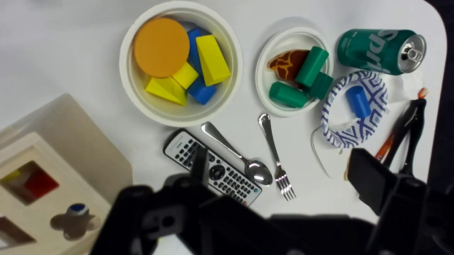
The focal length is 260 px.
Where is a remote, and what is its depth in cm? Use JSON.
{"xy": [227, 181], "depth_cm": 45.6}
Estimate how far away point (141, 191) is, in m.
0.107
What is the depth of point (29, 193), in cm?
28.3
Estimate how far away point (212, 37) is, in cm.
34.8
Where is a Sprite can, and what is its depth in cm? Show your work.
Location: (382, 50)
Edge pixels: (381, 30), (381, 72)
Apparent size = 72 - 30 = 42 px
Real size: about 6.3 cm
Distance from the camera = focal length * real size / apparent size = 260 * 6.3 / 42 = 39.0 cm
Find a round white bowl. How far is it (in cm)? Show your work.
Location: (175, 115)
Edge pixels: (142, 112), (219, 15)
Apparent size = sqrt((219 - 142)^2 + (112 - 15)^2) = 124 px
Real size: about 15.4 cm
Distance from the camera = focal length * real size / apparent size = 260 * 15.4 / 124 = 32.3 cm
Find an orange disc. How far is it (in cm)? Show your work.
Location: (161, 41)
Edge pixels: (161, 18), (161, 77)
Apparent size = 77 - 18 = 59 px
Real size: about 6.9 cm
Distance from the camera = focal length * real size / apparent size = 260 * 6.9 / 59 = 30.4 cm
